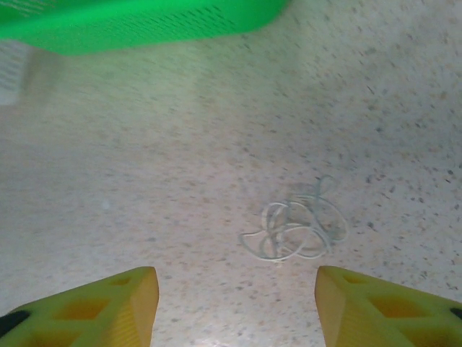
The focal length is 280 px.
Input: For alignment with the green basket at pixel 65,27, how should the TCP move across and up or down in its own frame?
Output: It's 13cm left and 8cm up.
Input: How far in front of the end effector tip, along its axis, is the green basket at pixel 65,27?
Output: Something like 18cm.
